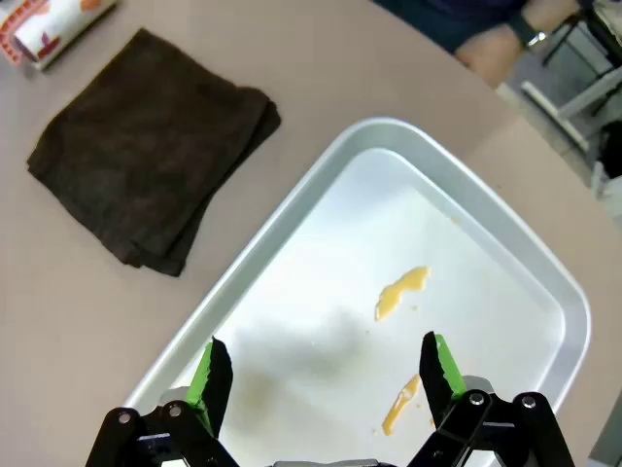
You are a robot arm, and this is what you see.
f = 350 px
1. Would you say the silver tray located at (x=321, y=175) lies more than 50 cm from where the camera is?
no
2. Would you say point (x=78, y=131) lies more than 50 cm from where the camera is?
no
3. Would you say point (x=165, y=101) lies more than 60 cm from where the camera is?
no
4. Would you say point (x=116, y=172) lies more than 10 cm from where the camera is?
yes
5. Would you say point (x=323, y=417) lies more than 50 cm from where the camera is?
no
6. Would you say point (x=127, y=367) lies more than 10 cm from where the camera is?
yes
